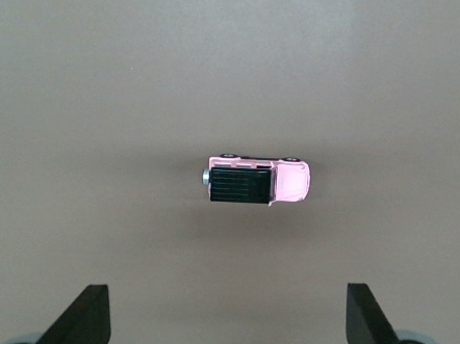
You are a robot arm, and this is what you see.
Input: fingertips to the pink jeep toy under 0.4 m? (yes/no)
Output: yes
